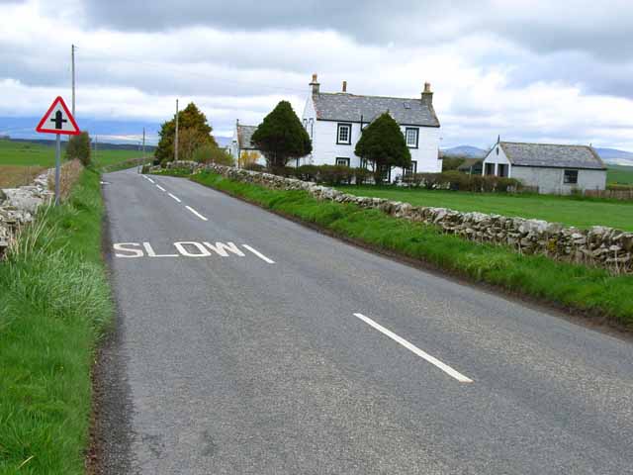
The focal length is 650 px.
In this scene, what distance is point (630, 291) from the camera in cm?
977

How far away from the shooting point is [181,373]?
21.5 feet

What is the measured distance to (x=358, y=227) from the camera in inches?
738

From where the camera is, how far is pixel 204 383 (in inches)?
247

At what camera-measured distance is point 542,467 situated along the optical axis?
15.4 feet

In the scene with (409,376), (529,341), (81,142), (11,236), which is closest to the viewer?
(409,376)

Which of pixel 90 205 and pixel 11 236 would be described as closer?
pixel 11 236

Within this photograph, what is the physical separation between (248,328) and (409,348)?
2.08 meters

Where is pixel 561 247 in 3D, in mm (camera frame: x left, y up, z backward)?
(-4628, -196, -12383)

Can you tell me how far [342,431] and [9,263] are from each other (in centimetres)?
577

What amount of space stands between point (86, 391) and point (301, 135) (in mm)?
45870

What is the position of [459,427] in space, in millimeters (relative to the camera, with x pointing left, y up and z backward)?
(-1164, -1550, -5332)

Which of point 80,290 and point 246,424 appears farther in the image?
point 80,290

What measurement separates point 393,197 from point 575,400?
31796 mm

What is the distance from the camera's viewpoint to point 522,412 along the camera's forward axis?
5734mm

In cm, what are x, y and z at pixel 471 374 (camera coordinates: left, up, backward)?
(-159, -141, -672)

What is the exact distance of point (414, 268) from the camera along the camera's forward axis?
13.9m

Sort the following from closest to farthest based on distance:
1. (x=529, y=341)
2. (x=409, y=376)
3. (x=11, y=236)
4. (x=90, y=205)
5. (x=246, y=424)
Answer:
(x=246, y=424), (x=409, y=376), (x=529, y=341), (x=11, y=236), (x=90, y=205)

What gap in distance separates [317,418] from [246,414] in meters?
0.60

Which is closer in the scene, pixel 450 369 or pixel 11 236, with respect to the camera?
pixel 450 369

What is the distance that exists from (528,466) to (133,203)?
2232cm

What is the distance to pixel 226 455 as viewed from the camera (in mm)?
4746

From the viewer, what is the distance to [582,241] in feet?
39.1
